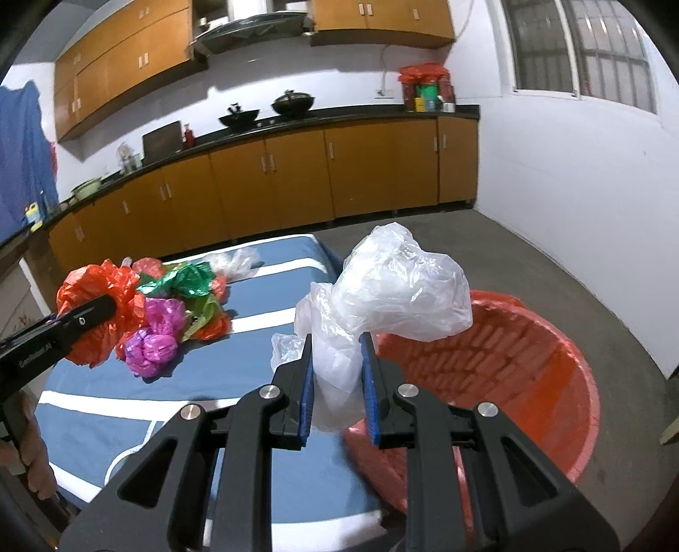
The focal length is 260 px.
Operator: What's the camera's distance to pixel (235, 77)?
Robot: 1.6m
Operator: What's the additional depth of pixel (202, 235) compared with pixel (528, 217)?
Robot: 0.4m
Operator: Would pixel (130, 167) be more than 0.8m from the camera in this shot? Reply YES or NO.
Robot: YES
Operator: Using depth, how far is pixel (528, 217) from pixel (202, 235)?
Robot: 2.2m
